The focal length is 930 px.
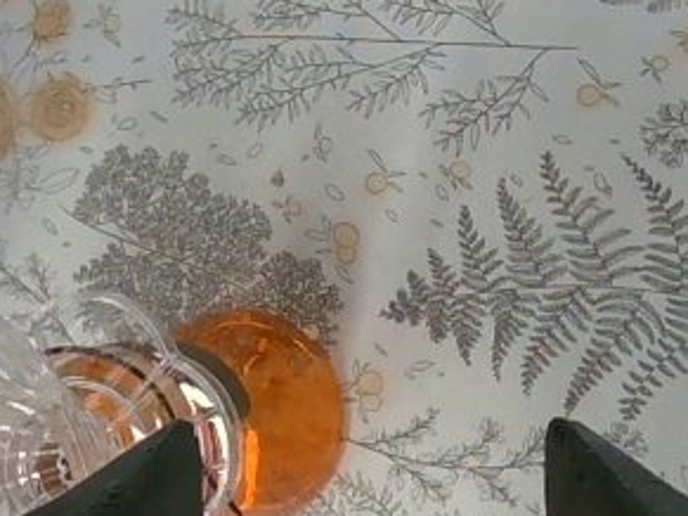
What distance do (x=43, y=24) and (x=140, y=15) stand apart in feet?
0.15

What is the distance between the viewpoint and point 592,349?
34.7 centimetres

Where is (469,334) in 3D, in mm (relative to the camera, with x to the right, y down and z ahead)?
(49, 30, 361)

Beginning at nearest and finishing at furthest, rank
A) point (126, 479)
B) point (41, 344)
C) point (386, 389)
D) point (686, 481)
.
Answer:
point (126, 479) → point (686, 481) → point (386, 389) → point (41, 344)

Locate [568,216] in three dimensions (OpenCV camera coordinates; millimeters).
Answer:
(86, -15, 352)

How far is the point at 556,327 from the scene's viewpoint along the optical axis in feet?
1.15

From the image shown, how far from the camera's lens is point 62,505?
0.11 m

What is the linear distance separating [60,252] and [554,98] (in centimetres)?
22.0

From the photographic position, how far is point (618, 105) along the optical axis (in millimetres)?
349

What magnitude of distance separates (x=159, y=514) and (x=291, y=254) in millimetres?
266

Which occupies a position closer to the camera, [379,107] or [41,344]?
[379,107]

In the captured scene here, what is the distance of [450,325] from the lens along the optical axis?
36.3cm

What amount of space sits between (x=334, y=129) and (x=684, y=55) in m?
0.14

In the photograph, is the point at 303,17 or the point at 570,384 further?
the point at 303,17

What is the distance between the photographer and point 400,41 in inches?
14.69

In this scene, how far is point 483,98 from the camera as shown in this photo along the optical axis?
1.192ft

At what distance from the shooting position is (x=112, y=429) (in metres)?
0.25

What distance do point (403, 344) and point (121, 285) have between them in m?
0.13

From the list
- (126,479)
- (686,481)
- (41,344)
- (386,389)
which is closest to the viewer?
(126,479)

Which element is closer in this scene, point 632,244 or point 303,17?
point 632,244

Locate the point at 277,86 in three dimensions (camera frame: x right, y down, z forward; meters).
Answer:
(-0.027, -0.069, 0.387)

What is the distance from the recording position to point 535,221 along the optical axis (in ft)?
1.17

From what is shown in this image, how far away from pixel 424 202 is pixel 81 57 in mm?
165
